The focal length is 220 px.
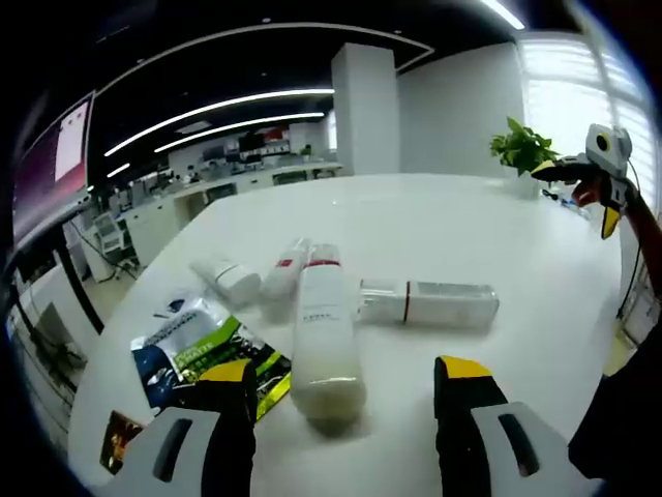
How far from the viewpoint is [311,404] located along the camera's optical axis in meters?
0.092

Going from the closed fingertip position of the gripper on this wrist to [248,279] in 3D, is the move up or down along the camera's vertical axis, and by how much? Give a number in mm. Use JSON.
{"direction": "up", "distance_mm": 33}

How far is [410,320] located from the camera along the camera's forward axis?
172 mm

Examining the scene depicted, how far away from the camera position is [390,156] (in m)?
2.747

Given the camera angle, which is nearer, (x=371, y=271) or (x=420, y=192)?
(x=371, y=271)

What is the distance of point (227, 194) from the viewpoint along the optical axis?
2828 millimetres

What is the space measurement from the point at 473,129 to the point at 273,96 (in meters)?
4.330

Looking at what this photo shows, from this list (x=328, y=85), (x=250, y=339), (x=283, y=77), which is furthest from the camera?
(x=328, y=85)

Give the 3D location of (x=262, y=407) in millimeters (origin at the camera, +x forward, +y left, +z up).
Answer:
(111, 50, -92)

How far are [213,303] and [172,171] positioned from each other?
6.350 m

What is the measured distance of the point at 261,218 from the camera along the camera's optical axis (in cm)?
49.7

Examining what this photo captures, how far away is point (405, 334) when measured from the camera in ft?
0.543

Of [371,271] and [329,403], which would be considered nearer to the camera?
[329,403]

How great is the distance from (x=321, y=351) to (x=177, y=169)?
22.159ft

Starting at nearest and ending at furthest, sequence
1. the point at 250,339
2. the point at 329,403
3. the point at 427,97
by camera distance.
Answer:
1. the point at 329,403
2. the point at 250,339
3. the point at 427,97

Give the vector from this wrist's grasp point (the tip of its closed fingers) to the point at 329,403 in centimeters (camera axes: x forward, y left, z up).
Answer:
(-3.3, 0.3, -1.9)

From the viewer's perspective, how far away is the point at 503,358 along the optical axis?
125 mm

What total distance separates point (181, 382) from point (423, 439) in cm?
17.4

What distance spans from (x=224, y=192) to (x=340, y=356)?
3399mm

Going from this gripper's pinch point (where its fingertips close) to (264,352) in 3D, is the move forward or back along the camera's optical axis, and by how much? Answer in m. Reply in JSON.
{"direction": "forward", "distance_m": 0.029}

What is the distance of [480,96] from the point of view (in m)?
1.786

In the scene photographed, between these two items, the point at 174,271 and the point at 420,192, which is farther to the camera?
the point at 420,192

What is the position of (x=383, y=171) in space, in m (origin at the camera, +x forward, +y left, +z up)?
(2.822, -0.576, 1.245)

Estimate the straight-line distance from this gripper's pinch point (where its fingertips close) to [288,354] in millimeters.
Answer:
53

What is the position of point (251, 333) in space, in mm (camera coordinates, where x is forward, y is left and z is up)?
(171, 77, -62)

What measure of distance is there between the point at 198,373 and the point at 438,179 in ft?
3.826

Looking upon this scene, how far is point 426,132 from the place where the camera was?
2960 millimetres
